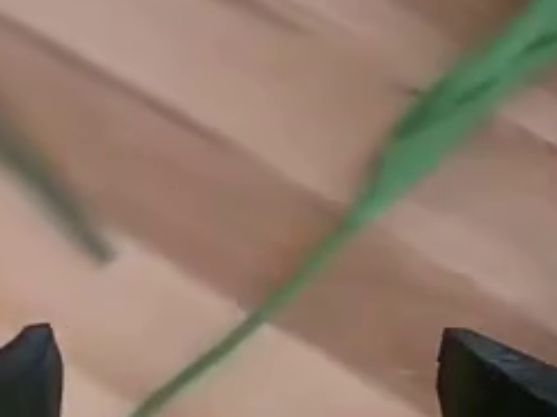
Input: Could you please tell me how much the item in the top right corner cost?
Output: I can't tell from a photo.
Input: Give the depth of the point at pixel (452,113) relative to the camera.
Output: approx. 20.2 centimeters
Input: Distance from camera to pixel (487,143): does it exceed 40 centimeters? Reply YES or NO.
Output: NO
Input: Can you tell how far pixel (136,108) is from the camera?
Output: approx. 21.5 centimeters
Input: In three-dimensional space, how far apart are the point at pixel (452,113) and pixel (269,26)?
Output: approx. 5.4 centimeters
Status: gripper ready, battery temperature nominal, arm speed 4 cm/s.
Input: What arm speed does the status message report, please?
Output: 4 cm/s
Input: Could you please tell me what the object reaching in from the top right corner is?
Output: It is a long, thin green stem that widens towards its upper end.
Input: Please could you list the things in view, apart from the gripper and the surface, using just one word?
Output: Stems
